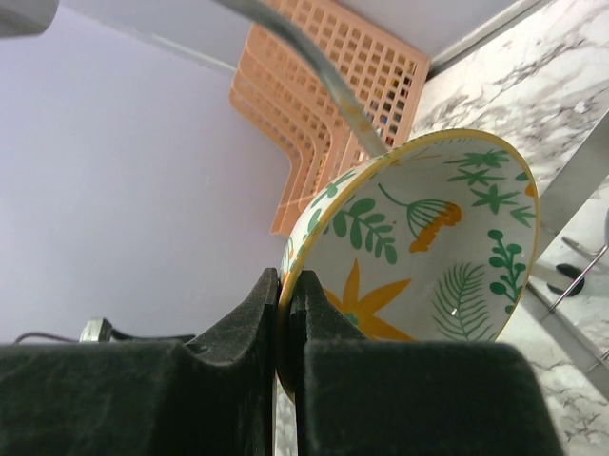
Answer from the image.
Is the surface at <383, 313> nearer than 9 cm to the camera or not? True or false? false
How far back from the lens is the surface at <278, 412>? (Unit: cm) 9.9 cm
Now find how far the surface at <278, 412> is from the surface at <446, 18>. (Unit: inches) 22.5 in
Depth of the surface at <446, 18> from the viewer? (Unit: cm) 51.1 cm
